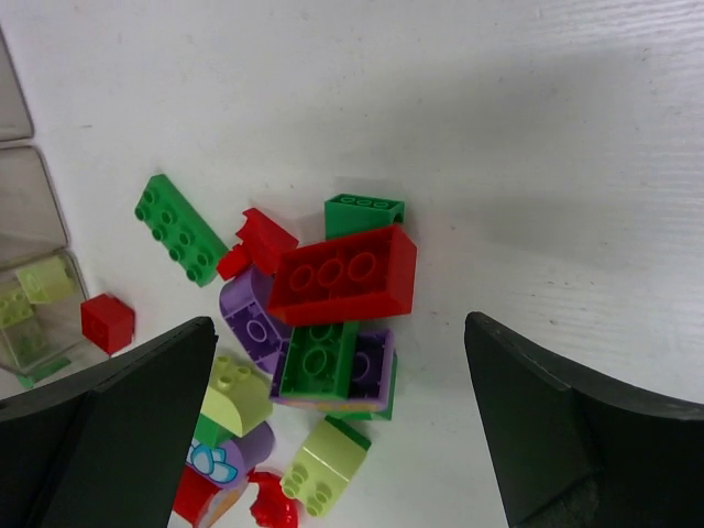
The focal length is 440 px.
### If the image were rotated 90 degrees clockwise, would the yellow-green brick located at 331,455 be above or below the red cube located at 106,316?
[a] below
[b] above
[a] below

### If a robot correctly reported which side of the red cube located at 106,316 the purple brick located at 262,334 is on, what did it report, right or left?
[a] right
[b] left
[a] right

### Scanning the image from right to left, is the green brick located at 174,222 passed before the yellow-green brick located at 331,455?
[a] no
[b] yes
[a] no

